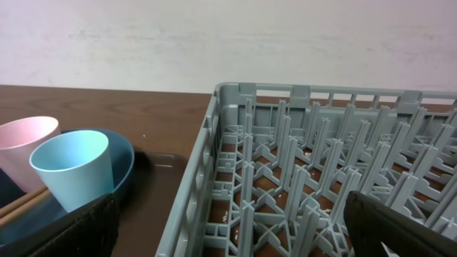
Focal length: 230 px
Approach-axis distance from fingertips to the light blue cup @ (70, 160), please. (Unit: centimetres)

about 16.8 centimetres

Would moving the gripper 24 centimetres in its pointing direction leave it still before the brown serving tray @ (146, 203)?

no

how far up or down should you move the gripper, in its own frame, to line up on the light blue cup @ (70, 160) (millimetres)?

85 millimetres down

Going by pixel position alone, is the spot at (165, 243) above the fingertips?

no

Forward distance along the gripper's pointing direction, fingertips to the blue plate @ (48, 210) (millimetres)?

about 142 millimetres

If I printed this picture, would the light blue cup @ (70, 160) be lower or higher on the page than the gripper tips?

higher

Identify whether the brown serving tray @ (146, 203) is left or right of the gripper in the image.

left

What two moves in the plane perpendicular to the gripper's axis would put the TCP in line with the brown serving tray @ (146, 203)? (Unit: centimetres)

10.5 centimetres left, then 14.5 centimetres down

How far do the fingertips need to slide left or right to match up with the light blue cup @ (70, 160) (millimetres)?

194 millimetres left

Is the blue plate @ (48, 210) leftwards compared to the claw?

yes

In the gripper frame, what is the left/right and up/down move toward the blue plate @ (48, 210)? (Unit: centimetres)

22.2 centimetres left, then 14.1 centimetres down

